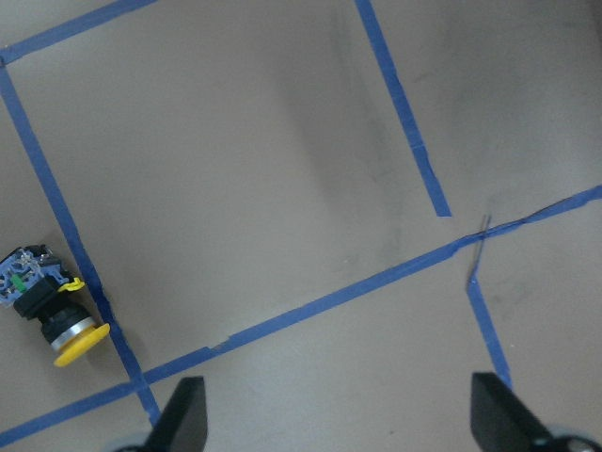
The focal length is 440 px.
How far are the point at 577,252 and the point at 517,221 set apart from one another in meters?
0.051

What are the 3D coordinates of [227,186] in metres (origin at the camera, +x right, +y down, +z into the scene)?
(-0.051, -0.028, 0.300)

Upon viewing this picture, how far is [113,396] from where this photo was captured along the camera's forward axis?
30.9 cm

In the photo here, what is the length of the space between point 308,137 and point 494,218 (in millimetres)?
144

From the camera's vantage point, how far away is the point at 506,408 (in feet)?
0.394

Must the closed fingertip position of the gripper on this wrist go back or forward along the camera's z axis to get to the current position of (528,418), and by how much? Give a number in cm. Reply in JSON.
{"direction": "back", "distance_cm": 4.7}

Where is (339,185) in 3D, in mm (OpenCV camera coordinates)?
(26, -30, 303)

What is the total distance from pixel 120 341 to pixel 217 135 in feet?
0.521

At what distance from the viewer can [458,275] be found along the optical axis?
0.312m

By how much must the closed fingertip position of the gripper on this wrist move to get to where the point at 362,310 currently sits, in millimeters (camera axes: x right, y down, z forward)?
(31, 1, 151)

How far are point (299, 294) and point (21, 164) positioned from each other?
208 millimetres

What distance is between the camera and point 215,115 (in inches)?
11.65

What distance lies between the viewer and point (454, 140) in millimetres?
305

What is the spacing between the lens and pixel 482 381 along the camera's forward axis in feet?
0.449

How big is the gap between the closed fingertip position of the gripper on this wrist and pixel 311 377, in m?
0.161

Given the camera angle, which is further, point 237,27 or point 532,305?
point 532,305

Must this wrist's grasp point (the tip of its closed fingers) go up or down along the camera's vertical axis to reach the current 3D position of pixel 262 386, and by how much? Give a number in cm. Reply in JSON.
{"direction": "down", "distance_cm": 5.6}

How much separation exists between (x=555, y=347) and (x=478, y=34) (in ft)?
0.758

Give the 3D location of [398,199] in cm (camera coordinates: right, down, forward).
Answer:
(6.7, -2.0, 30.6)

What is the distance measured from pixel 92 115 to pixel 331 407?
262 mm

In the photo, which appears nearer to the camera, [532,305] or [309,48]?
[309,48]

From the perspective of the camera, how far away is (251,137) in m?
0.298

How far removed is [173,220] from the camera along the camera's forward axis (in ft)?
0.985

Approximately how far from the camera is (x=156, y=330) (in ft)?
1.004

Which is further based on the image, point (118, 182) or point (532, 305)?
point (532, 305)
